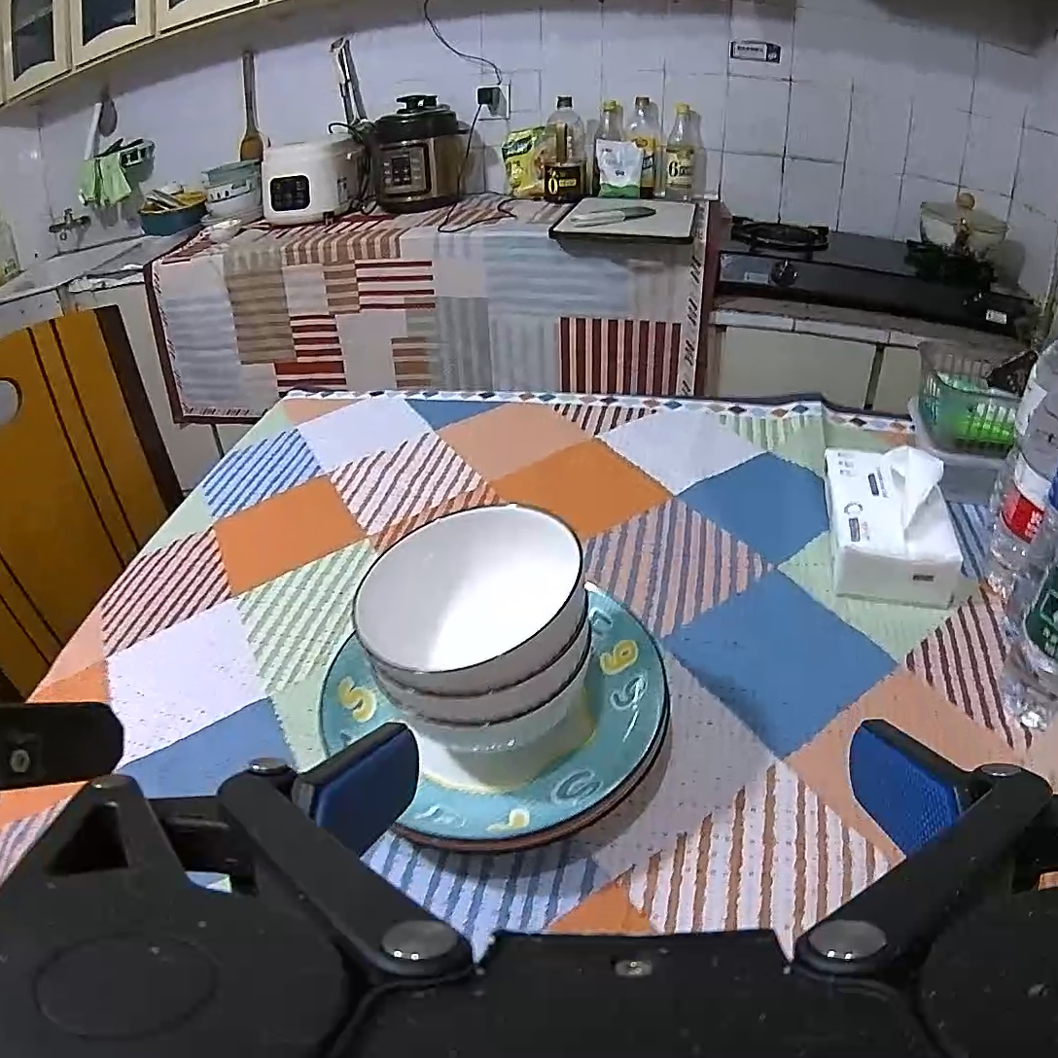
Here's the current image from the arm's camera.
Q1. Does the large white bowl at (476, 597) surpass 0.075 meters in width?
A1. yes

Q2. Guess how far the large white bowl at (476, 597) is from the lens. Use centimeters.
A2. 34.4

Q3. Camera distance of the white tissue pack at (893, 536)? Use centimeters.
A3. 50.5

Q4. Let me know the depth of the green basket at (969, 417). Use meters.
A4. 0.570

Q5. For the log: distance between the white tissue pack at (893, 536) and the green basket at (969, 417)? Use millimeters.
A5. 160

